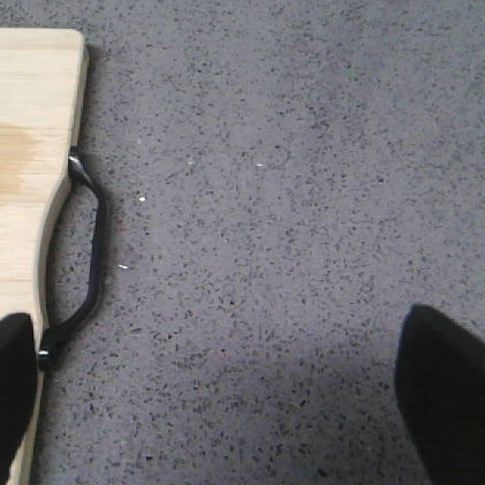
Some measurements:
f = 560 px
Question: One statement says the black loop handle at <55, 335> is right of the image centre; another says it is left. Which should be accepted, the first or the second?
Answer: The second.

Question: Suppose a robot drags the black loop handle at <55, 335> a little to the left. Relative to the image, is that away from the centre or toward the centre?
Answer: Away from the centre.

